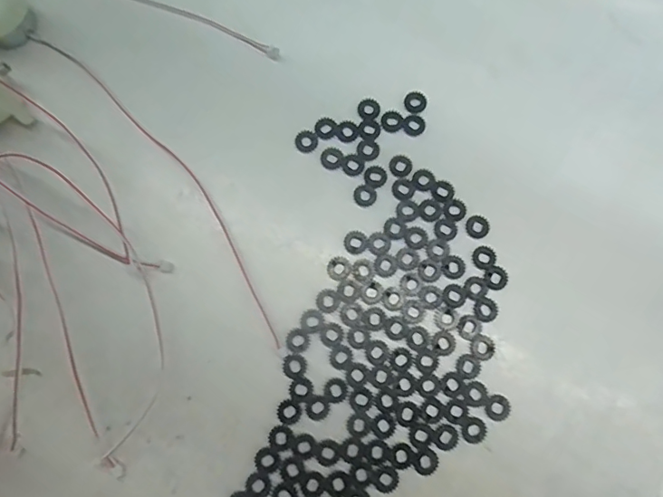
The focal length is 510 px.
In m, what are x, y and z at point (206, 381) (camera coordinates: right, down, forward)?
(-0.053, 0.056, 0.217)

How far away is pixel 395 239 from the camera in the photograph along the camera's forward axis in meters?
0.227

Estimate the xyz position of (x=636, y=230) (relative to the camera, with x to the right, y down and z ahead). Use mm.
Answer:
(138, -8, 224)

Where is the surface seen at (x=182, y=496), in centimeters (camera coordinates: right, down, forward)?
(-6.0, 10.1, 20.9)

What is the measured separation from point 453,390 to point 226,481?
0.101 m

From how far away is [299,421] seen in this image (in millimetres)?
214

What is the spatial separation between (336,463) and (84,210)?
0.520 ft

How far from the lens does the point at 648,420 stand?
211 mm

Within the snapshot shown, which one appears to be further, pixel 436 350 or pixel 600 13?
pixel 600 13

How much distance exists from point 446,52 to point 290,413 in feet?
0.609

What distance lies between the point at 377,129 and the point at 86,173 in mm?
140

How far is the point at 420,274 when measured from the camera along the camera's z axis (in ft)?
0.735

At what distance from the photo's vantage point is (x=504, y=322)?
0.219m

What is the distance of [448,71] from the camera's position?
24.5cm

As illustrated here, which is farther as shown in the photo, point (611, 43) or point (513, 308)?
point (611, 43)

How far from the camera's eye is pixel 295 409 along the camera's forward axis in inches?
8.46

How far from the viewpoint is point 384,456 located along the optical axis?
210mm

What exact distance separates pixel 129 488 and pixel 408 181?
17.5 centimetres

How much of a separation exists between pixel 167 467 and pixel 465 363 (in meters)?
0.131

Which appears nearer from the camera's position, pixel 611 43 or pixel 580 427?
pixel 580 427

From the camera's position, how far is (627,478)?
206 mm
